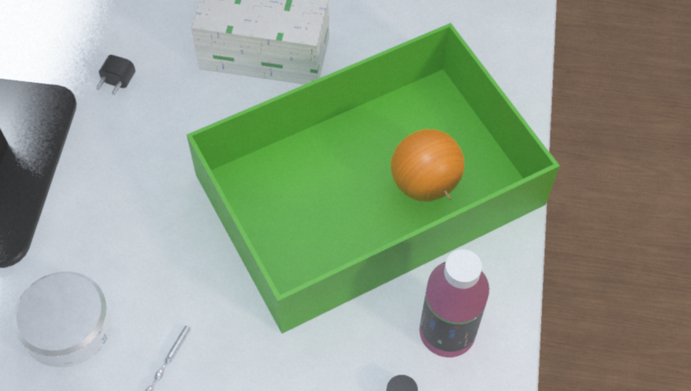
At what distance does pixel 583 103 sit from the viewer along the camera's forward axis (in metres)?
1.97

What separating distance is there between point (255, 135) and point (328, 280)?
20.0 centimetres

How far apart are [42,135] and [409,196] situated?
0.39 meters

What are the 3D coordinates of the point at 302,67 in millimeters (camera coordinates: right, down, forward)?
(-46, -137, 1067)

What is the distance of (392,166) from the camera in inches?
38.84

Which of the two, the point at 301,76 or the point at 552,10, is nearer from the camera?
the point at 301,76

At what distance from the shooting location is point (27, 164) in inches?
40.43

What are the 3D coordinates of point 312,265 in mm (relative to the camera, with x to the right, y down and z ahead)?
(-32, 69, 979)

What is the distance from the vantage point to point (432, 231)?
929 millimetres

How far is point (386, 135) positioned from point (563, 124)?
96.3 cm

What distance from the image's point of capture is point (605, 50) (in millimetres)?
2033

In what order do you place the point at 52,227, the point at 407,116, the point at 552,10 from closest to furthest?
the point at 52,227 → the point at 407,116 → the point at 552,10

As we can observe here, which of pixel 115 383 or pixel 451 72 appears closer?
pixel 115 383

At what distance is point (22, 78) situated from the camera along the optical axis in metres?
1.09

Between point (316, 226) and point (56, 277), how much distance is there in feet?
0.83

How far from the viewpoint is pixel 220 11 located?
105.3 centimetres

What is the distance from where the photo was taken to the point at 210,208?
1.01 meters

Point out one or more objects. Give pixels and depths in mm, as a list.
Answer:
- charger (116, 72): 1069 mm
